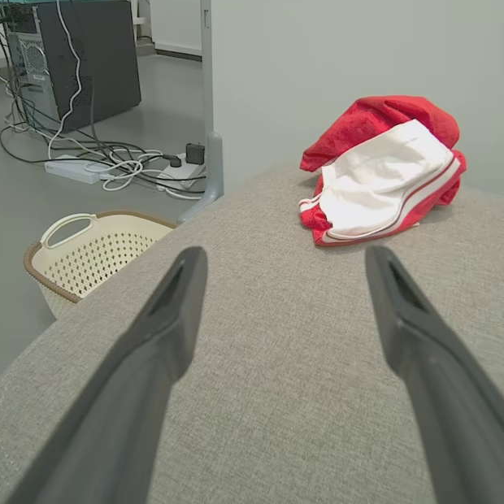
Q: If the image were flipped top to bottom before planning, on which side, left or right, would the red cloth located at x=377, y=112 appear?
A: right
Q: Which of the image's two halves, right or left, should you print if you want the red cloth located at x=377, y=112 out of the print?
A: left
